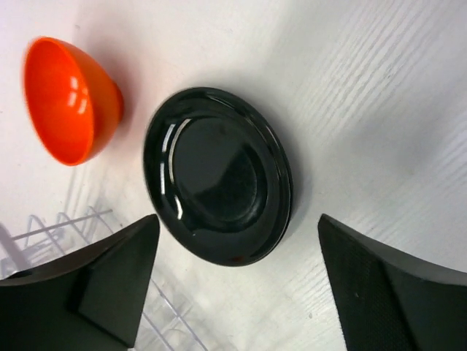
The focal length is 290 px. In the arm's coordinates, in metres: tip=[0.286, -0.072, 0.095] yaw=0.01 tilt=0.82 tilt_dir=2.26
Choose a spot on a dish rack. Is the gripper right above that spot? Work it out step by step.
Dish rack: at (91, 226)
Going straight down, the gripper lands at: (289, 185)
Offset right in the picture ≈ -0.291 m
Offset up in the picture ≈ -0.109 m
Picture right, in the arm's axes = (cos(yaw), sin(yaw)) = (cos(0.01), sin(0.01)) = (1.000, 0.010)
Picture up, in the arm's axes = (-sin(yaw), cos(yaw)) = (-0.010, 1.000)
Move = offset right × picture right + offset up × picture up = -0.291 × (1.000, 0.010) + (-0.109) × (-0.010, 1.000) = (-0.290, -0.112) m
New position = tip + move = (0.286, -0.072) + (-0.290, -0.112) = (-0.004, -0.184) m
Distance to move = √((-0.290)² + (-0.112)²) = 0.311 m
Lined up (within 0.02 m)? 0.311 ≥ 0.02, so no
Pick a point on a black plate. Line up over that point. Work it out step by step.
Black plate: at (217, 175)
Going straight down, the gripper lands at: (289, 185)
Offset right in the picture ≈ -0.066 m
Offset up in the picture ≈ -0.004 m
Picture right, in the arm's axes = (cos(yaw), sin(yaw)) = (cos(0.01), sin(0.01)) = (1.000, 0.010)
Picture up, in the arm's axes = (-sin(yaw), cos(yaw)) = (-0.010, 1.000)
Move = offset right × picture right + offset up × picture up = -0.066 × (1.000, 0.010) + (-0.004) × (-0.010, 1.000) = (-0.066, -0.005) m
New position = tip + move = (0.286, -0.072) + (-0.066, -0.005) = (0.220, -0.077) m
Distance to move = √((-0.066)² + (-0.005)²) = 0.066 m
Already lined up (within 0.02 m)? 0.066 ≥ 0.02, so no
